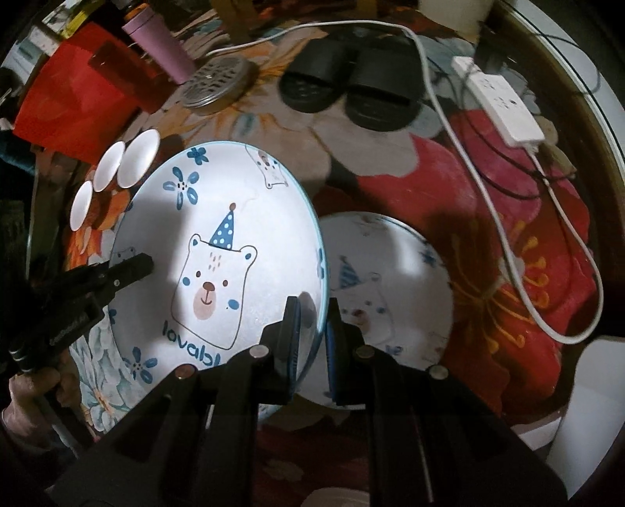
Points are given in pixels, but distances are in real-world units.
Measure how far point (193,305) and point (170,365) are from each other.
It's about 5.6 centimetres.
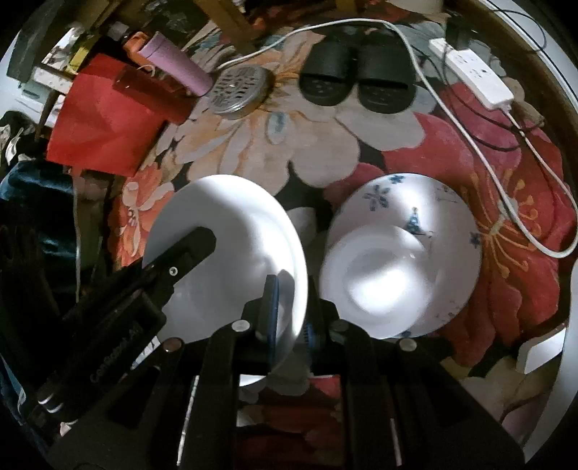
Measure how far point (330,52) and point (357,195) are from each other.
It's about 26.7 centimetres.
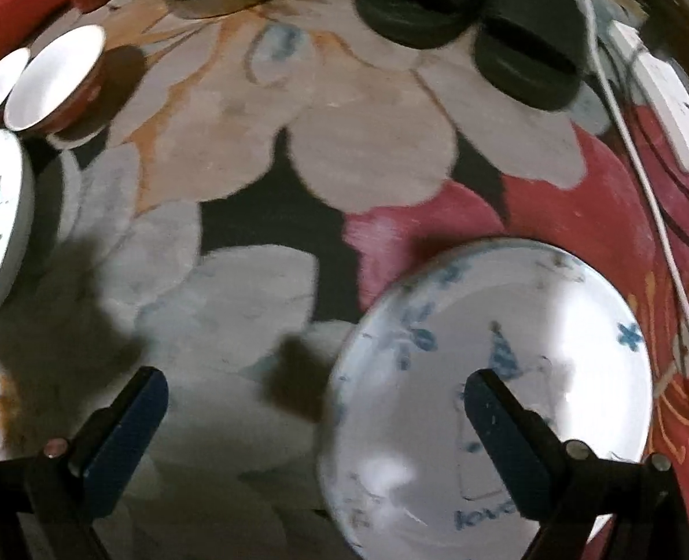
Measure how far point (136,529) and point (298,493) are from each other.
It's about 12.0 centimetres.
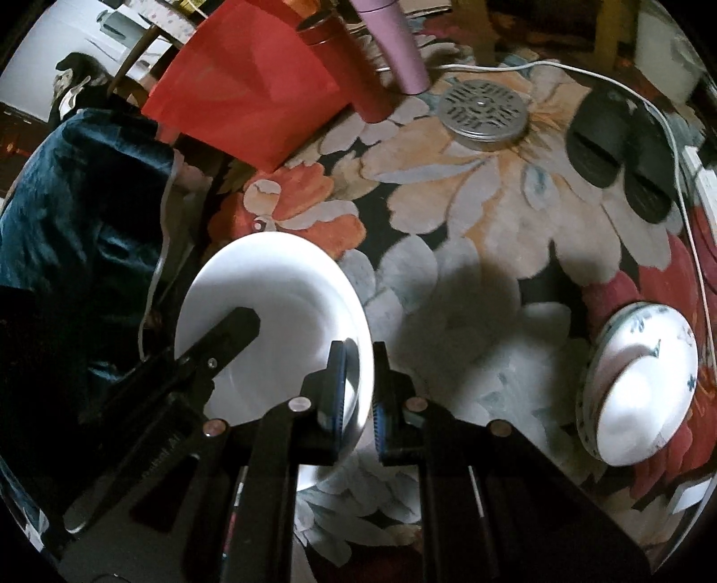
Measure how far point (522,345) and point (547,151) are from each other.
It's about 27.9 centimetres.
